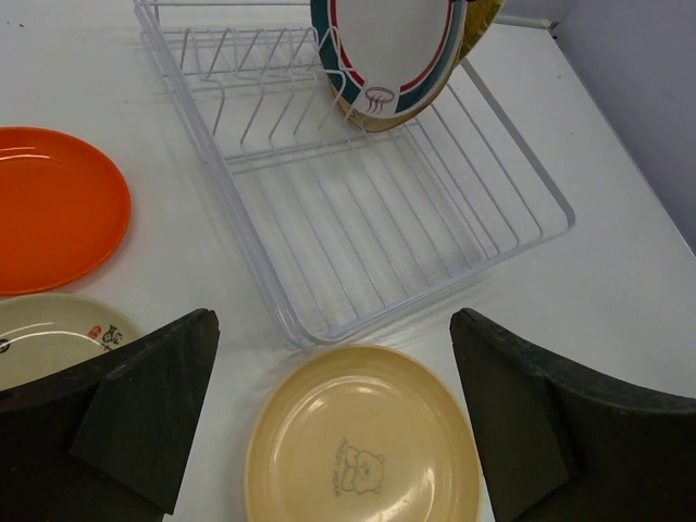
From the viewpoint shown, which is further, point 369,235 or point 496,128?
point 496,128

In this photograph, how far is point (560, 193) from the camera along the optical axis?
1.923 ft

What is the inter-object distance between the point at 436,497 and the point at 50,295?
347 mm

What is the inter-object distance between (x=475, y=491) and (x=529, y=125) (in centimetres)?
52.6

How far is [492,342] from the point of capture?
110mm

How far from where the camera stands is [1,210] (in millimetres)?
333

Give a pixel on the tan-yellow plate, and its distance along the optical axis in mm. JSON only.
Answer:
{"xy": [364, 451], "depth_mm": 357}

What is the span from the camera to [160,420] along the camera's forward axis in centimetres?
10.6

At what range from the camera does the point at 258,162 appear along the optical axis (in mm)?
442

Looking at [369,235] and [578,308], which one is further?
[578,308]

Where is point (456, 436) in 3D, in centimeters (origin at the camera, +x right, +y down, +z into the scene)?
(9.6, 15.5, 38.8)

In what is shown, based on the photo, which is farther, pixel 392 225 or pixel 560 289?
pixel 560 289

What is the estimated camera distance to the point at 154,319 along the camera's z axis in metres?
0.342

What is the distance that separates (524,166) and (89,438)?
0.626 metres

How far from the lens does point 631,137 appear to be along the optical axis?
0.778 m

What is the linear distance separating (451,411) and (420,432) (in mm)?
37

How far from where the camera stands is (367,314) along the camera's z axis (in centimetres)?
41.4

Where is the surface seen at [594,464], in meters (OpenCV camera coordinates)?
(0.037, 0.030, 0.064)
